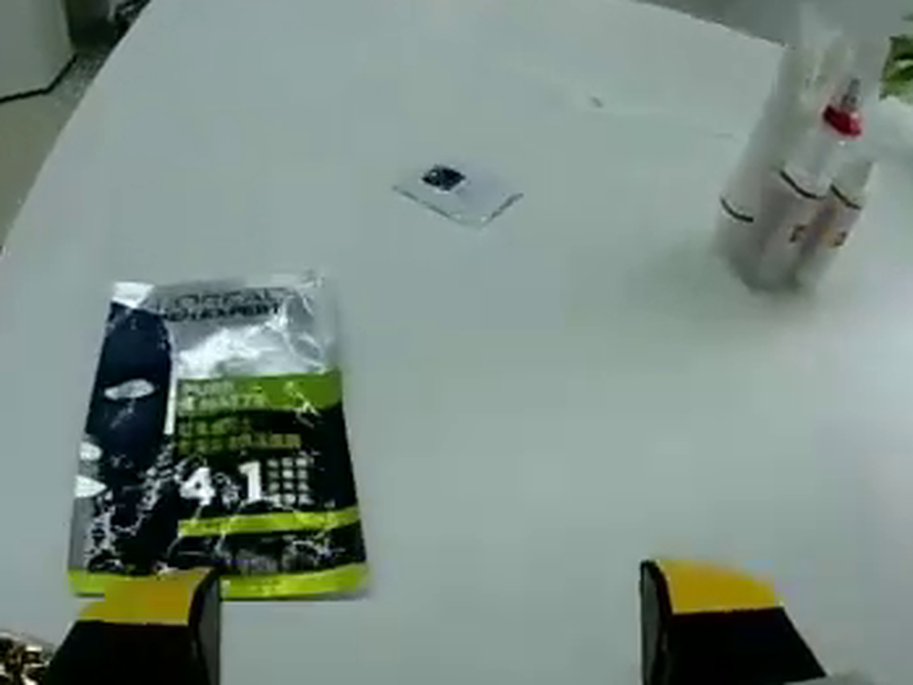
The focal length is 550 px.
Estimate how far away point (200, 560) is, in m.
0.177
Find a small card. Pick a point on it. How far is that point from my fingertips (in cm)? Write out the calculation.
Where the fingertips would meet: pixel (411, 535), depth ~ 12.4 cm
Small card: pixel (453, 189), depth ~ 35.4 cm
Forward = object depth - fingertip depth = 35.4 - 12.4 = 23.0 cm
Right of the fingertips ~ 2.3 cm
Down from the fingertips ~ -13.7 cm
Distance = sqrt(forward**2 + right**2 + down**2) = sqrt(23.0**2 + 2.3**2 + (-13.7)**2) = 26.9 cm
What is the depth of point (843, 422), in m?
0.261
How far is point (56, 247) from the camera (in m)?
0.277
